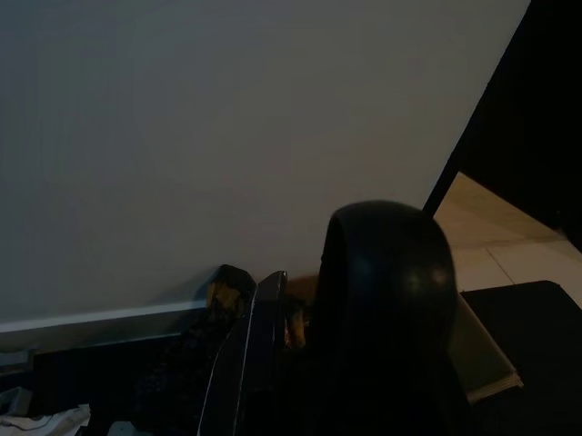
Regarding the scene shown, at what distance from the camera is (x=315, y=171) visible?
19.66 inches

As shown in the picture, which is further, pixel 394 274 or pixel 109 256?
pixel 109 256

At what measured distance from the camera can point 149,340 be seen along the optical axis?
0.654m

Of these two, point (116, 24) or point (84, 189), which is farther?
point (84, 189)

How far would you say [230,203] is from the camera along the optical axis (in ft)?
1.650

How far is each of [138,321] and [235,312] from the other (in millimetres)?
210

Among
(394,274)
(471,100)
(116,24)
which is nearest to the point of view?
(394,274)

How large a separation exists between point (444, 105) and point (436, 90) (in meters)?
0.030

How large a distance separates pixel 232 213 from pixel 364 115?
0.220m

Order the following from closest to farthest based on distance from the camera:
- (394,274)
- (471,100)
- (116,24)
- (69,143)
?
(394,274), (116,24), (69,143), (471,100)

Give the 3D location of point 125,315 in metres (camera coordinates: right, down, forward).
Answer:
(-0.264, 0.170, 0.606)

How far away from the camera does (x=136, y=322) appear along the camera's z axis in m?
0.622

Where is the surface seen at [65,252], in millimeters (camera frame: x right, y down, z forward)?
(-296, 54, 495)

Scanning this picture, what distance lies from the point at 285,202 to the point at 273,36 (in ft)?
0.742

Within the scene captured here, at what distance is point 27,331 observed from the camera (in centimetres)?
57.1

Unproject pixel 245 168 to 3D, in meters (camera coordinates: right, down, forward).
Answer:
(-0.050, -0.057, 0.470)

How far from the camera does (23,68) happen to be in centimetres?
33.7

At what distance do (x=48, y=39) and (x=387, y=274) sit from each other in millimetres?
383

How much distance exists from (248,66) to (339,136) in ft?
0.491

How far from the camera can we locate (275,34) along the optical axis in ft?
1.205

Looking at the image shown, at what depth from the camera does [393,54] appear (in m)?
0.412

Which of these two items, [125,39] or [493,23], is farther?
[493,23]

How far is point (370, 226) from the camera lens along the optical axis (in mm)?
75
